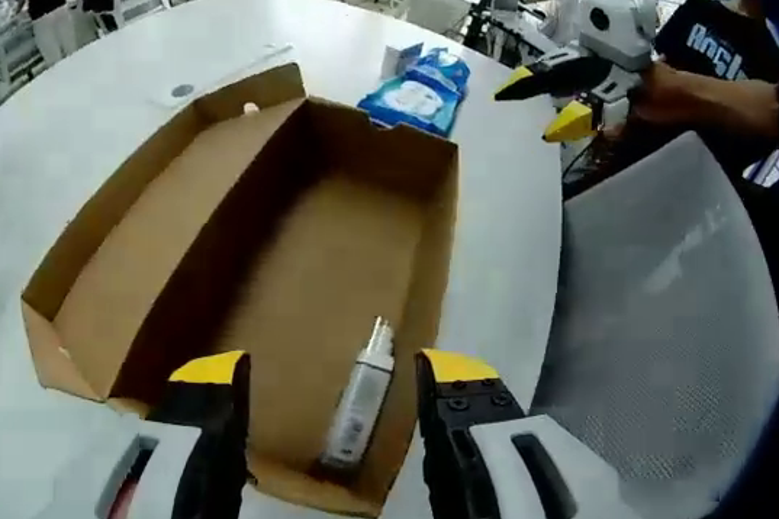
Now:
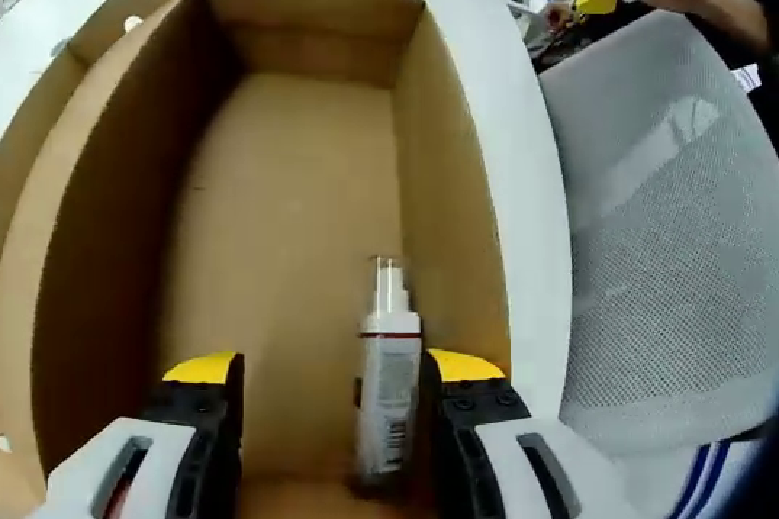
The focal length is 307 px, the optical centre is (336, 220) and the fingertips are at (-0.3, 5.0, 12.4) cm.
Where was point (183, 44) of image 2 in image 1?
[288, 143]
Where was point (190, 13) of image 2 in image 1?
[296, 122]
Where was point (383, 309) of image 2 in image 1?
[373, 349]
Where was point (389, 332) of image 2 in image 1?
[372, 364]
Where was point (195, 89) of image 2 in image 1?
[289, 174]
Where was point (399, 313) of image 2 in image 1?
[382, 355]
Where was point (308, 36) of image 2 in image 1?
[375, 154]
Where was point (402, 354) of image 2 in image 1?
[376, 380]
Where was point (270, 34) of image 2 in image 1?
[350, 145]
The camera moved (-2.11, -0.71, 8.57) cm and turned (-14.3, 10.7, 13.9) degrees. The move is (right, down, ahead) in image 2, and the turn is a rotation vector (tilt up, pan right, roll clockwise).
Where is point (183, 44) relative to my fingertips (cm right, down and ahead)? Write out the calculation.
In image 1: (288, 143)
Lens distortion: too large to triangulate
Depth ~ 14.7 cm
Right of the camera ~ -9.3 cm
Down from the camera ~ -10.7 cm
Offset = (right, down, depth) - fingertips = (-9.3, -10.7, 14.7) - (-0.3, 5.0, 12.4) = (-9.0, -15.7, 2.3) cm
If I closed now, would that point be between the fingertips? no
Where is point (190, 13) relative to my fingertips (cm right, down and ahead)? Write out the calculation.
In image 1: (296, 122)
Lens distortion: too large to triangulate
Depth ~ 14.3 cm
Right of the camera ~ -9.1 cm
Down from the camera ~ -12.9 cm
Offset = (right, down, depth) - fingertips = (-9.1, -12.9, 14.3) - (-0.3, 5.0, 12.4) = (-8.8, -17.9, 1.9) cm
If I closed now, would that point be between the fingertips? no
